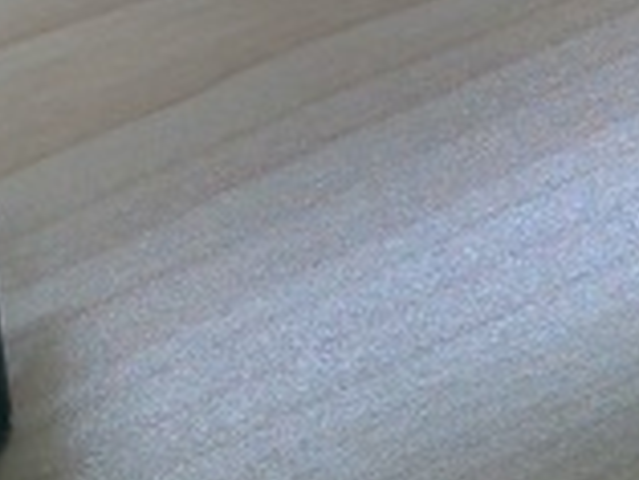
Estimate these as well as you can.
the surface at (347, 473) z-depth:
0.097 m
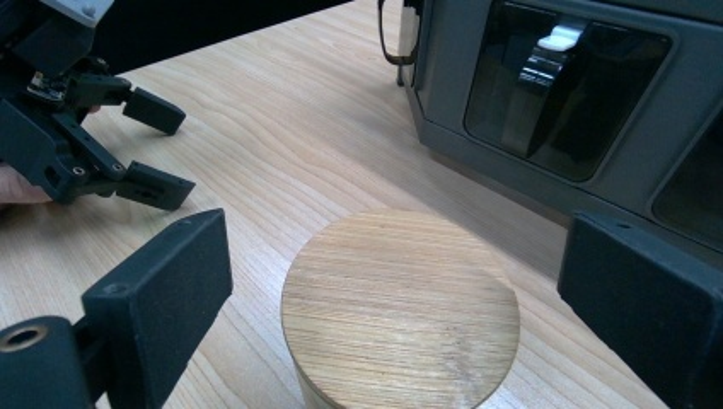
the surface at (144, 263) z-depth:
0.065 m
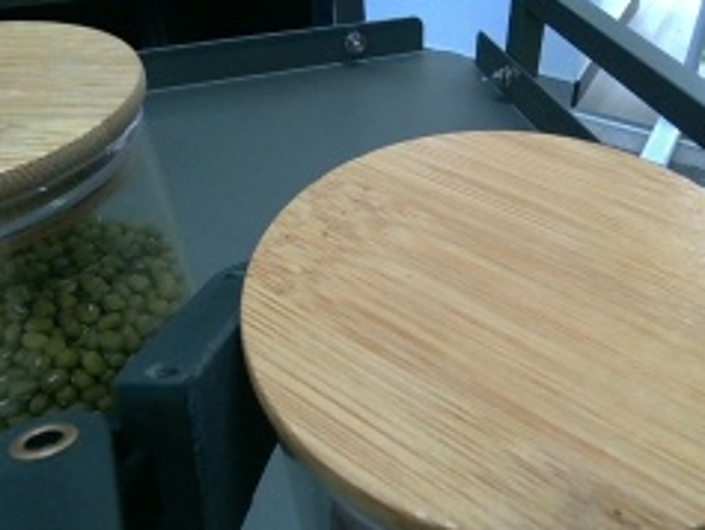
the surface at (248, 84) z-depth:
0.311 m
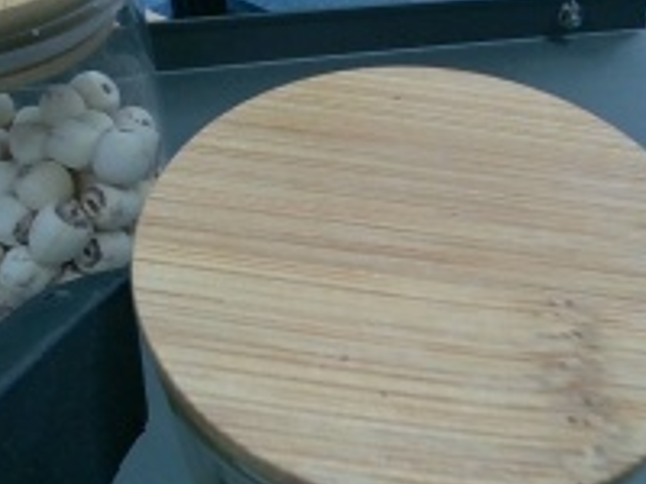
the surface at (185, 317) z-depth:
0.072 m
